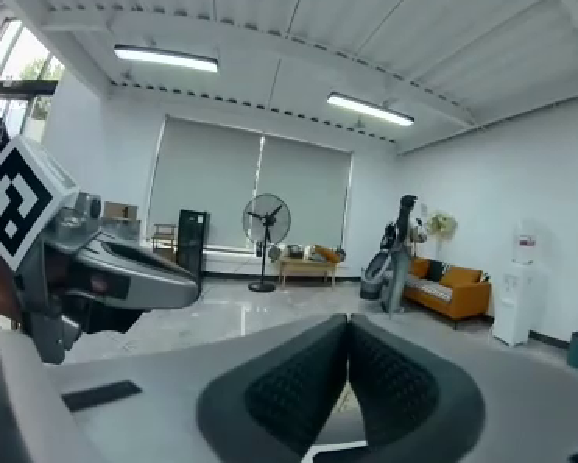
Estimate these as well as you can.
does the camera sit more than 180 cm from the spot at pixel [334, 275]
yes
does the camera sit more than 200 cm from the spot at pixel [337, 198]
yes
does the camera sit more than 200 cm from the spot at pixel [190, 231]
yes
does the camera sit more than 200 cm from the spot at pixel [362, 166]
yes
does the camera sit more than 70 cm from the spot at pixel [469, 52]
yes
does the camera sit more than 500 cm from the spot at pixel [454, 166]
no
